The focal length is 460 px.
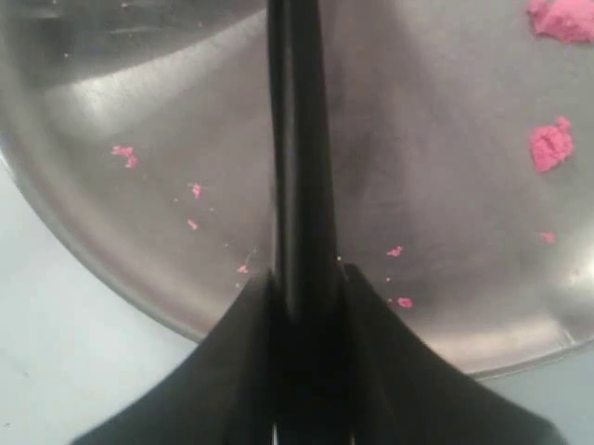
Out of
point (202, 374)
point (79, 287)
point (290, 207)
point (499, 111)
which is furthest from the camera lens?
point (79, 287)

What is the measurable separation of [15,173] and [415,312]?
0.135 meters

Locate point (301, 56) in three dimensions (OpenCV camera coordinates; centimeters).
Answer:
(0.1, -3.6, 11.1)

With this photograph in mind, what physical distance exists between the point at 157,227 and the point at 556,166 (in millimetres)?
125

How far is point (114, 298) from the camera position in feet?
0.533

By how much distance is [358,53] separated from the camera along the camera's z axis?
0.140 metres

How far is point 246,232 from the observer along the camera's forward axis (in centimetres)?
15.1

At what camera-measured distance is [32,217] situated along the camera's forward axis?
0.163m

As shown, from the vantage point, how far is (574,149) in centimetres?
13.3

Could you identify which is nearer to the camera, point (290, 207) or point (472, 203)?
point (290, 207)

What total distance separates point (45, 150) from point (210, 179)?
0.054 meters

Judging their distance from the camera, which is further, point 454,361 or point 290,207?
point 454,361

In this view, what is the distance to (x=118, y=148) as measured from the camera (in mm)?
153

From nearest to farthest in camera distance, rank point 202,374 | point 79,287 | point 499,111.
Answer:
point 202,374 → point 499,111 → point 79,287

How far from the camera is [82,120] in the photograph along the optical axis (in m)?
0.153

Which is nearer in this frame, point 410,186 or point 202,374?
point 202,374

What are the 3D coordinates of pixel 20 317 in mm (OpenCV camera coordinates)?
(-101, 42, 170)

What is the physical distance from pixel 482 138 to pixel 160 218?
105mm

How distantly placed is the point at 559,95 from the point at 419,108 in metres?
0.039

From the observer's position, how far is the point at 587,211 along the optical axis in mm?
134

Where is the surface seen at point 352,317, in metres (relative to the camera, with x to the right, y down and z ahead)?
(0.011, 0.023, 0.091)

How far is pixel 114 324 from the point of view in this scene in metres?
0.164

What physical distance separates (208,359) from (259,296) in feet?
0.086
